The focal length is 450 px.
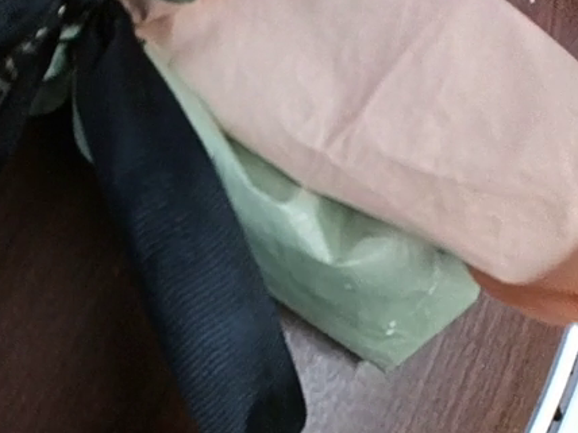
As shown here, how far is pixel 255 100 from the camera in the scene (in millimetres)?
84

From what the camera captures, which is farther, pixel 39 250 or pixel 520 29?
pixel 39 250

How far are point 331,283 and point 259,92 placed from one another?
0.140 ft

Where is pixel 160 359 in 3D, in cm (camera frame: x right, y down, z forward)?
(-3.5, 3.8, 11.5)

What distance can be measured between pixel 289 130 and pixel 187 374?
4.7 centimetres

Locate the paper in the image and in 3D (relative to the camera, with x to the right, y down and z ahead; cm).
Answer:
[419,112], at (2.4, -1.9, 8.1)

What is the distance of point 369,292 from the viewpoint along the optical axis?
0.096 m

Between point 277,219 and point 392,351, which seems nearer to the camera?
point 277,219

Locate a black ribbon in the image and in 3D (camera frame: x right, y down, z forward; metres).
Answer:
(174, 275), at (-0.018, 0.009, 0.071)

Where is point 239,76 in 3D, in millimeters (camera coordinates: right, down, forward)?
(-9, -27, 84)

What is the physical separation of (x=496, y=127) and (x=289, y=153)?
0.129 ft

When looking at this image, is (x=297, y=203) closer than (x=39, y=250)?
Yes

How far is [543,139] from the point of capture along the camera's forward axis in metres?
0.075

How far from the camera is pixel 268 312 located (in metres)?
0.078

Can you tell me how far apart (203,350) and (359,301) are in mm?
42

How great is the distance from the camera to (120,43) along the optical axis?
7.5 centimetres

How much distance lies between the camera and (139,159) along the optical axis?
0.071 meters

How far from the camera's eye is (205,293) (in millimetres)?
72

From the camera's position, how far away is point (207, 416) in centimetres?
7.0
